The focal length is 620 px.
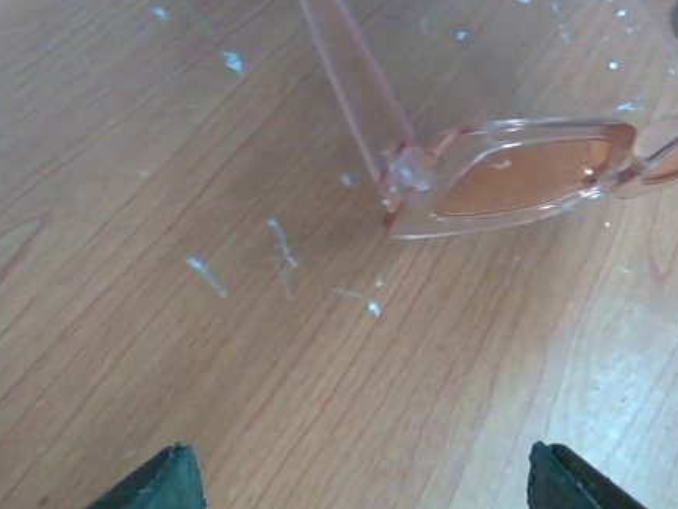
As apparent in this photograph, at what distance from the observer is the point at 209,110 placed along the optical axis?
0.244 meters

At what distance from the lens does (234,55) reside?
258 mm

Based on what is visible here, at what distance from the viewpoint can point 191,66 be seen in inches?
9.92

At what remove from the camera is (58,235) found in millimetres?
210

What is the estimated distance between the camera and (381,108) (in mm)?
260

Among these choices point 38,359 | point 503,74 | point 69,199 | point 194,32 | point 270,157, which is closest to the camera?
point 38,359

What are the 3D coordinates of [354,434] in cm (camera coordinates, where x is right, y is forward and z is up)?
(0.5, 19.8, -5.9)

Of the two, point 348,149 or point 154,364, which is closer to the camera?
point 154,364

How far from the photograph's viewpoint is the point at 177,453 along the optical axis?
8.9 cm

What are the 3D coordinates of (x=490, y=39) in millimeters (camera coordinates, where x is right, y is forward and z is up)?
(73, 291, 103)

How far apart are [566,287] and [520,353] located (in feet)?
0.119

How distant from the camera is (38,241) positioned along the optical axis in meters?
0.208

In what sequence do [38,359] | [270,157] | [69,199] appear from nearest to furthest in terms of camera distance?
[38,359], [69,199], [270,157]

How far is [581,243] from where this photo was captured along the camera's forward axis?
24.9 centimetres

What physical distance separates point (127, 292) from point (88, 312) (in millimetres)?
14

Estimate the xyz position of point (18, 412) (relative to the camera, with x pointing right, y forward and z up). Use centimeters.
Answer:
(-9.6, 18.4, -4.7)

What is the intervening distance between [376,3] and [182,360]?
7.43 inches

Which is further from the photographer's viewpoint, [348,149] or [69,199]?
[348,149]

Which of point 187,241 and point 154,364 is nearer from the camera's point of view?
point 154,364

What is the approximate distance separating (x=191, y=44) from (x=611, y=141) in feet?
0.570

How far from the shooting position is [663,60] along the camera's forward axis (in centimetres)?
30.9

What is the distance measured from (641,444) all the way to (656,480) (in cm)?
1.3

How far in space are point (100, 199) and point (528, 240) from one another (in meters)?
0.163
